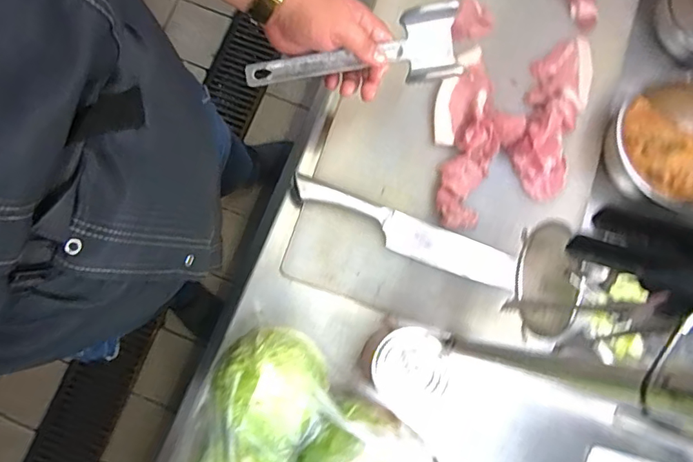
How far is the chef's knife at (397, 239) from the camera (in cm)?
62.4
